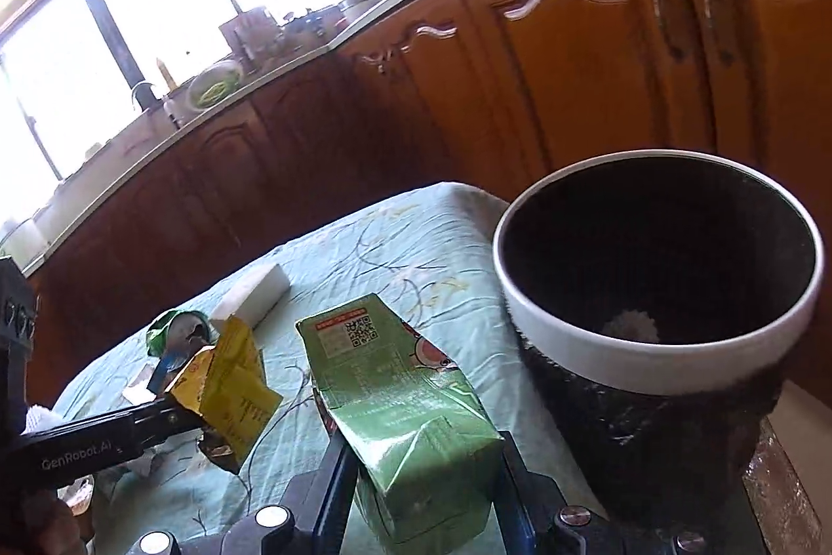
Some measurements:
The width of the green milk carton is 3.8 centimetres.
The green milk carton sits 11.5 centimetres from the camera.
The range from the camera to the white-rimmed trash bin is 29.1 centimetres.
